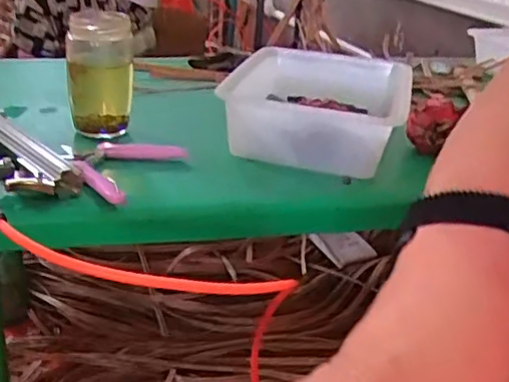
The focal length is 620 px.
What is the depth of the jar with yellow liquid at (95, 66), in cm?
75.2
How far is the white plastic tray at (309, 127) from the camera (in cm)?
81.8
